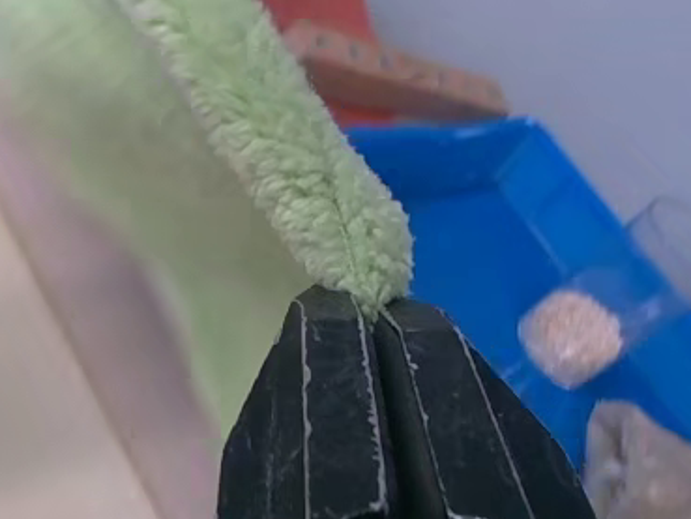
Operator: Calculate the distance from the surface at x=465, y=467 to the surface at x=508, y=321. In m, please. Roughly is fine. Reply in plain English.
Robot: About 0.47 m apart.
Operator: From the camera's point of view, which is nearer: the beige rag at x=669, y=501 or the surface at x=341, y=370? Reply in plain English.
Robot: The surface at x=341, y=370, it seems.
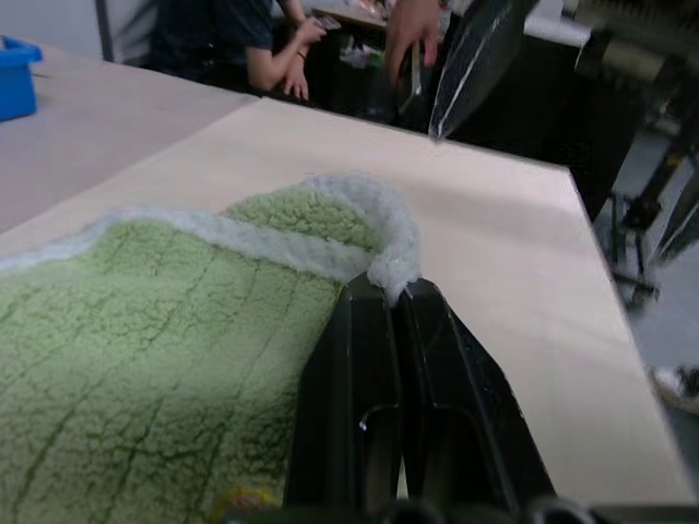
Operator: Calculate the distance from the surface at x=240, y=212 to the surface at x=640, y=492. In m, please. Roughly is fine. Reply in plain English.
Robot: About 0.20 m apart.
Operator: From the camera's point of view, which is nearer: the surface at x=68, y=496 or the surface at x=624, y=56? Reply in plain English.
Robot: The surface at x=68, y=496, it seems.
